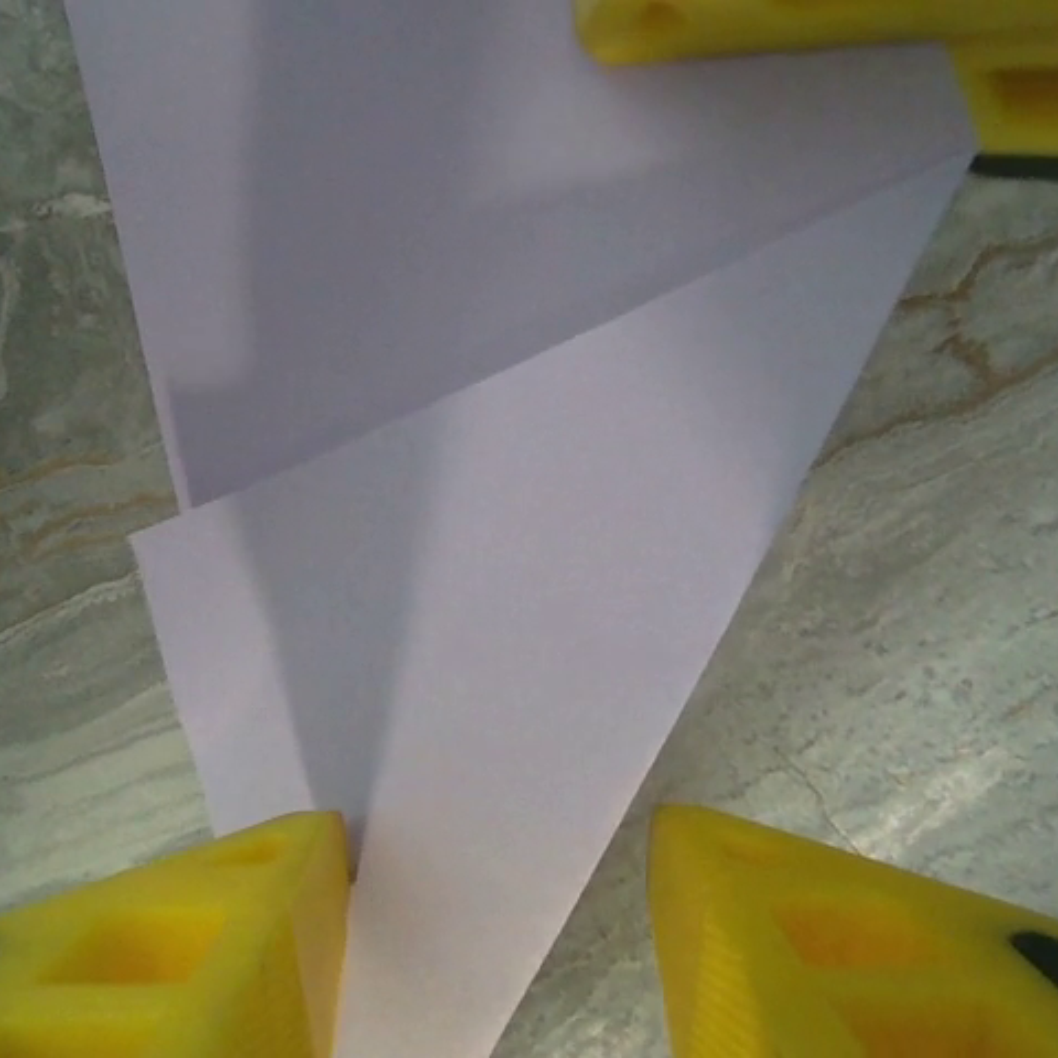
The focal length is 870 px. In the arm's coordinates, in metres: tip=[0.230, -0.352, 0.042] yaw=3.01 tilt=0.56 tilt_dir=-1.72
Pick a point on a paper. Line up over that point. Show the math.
Paper: at (441, 633)
Going straight down, the gripper lands at: (490, 813)
Gap right in the image ≈ -0.006 m
Gap up in the image ≈ 0.023 m
Image right, in the arm's axes = (cos(yaw), sin(yaw)) = (cos(3.01), sin(3.01)) = (-0.991, 0.131)
Image up, in the arm's axes = (-sin(yaw), cos(yaw)) = (-0.131, -0.991)
Move = gap right * image right + gap up * image up = -0.006 * (-0.991, 0.131) + 0.023 * (-0.131, -0.991) = (0.003, -0.024) m
Target = tip + move = (0.230, -0.352) + (0.003, -0.024) = (0.233, -0.376) m
Distance to move = sqrt(0.003^2 + (-0.024)^2) = 0.024 m
Lined up to begin with (within 0.02 m)? 0.024 >= 0.02, so no
